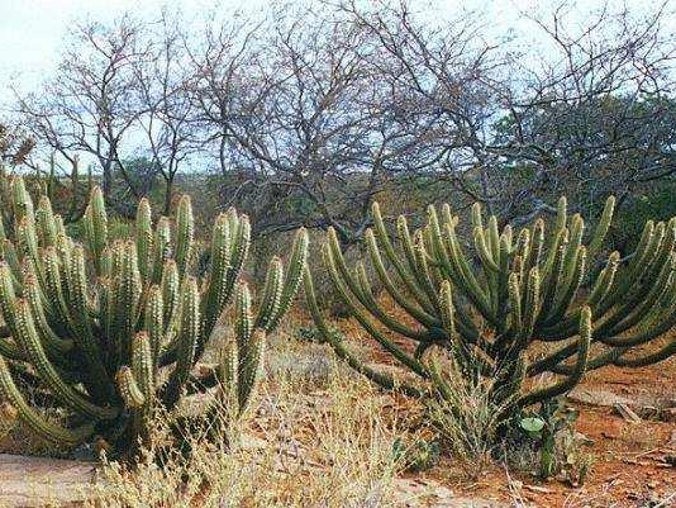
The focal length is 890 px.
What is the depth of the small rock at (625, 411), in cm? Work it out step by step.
Edge pixels: (616, 403), (637, 423)
Real span ≈ 19.8 cm
Span in the image = √((637 - 616)² + (423 - 403)²) = 29 px
Distance from the camera = focal length × real span / span in the image = 890 × 19.8 / 29 = 607.7 cm
